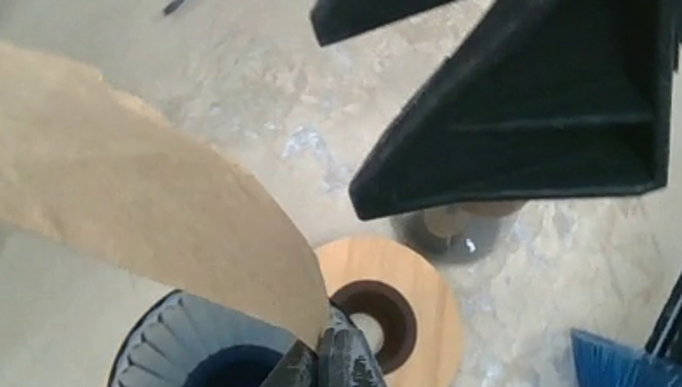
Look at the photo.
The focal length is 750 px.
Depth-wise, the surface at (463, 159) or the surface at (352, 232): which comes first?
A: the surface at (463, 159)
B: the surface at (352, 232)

A: the surface at (463, 159)

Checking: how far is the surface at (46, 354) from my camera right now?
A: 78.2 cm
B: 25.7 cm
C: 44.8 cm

C: 44.8 cm

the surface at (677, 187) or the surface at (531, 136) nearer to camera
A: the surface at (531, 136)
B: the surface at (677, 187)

A: the surface at (531, 136)

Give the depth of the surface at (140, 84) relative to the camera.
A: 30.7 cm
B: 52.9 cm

B: 52.9 cm

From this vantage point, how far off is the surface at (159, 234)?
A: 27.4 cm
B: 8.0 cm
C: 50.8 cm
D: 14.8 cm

D: 14.8 cm

